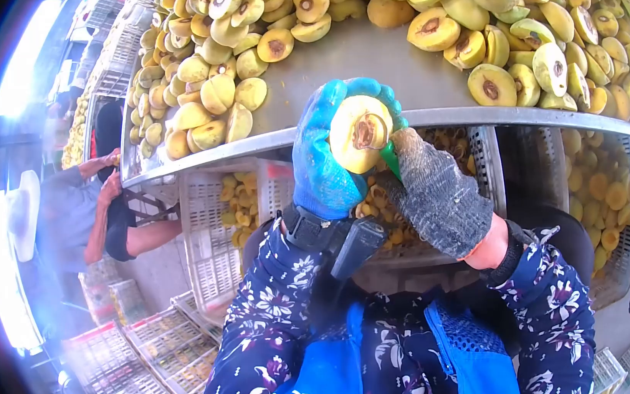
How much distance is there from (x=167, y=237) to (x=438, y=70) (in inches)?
36.28

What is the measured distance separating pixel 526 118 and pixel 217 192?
0.902m

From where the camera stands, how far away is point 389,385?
0.153m

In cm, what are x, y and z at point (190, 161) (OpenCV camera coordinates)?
(-29.9, -8.6, 50.2)

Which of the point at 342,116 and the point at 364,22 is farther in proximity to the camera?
the point at 364,22

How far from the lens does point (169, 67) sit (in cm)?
43.9

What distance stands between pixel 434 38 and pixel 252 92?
0.288 meters

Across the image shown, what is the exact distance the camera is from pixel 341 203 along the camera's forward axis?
0.701 feet

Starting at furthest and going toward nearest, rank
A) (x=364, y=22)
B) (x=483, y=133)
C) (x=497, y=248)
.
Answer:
(x=483, y=133), (x=364, y=22), (x=497, y=248)

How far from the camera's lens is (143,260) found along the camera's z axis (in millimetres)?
1660

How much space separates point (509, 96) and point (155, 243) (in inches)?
38.80

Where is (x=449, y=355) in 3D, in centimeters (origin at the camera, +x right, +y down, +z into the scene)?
(9.8, 12.0, 12.6)

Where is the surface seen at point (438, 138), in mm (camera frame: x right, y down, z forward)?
(307, -151, 524)

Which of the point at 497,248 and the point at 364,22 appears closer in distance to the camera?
the point at 497,248

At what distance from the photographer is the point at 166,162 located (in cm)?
53.7

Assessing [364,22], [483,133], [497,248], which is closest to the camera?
[497,248]

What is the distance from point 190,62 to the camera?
0.356 meters

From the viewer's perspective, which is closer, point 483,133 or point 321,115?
point 321,115

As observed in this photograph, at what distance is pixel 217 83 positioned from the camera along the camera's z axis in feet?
1.131

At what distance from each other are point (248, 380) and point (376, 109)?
274mm

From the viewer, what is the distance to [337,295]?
0.255 meters

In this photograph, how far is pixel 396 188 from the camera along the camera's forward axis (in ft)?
0.707

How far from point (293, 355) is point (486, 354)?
201mm
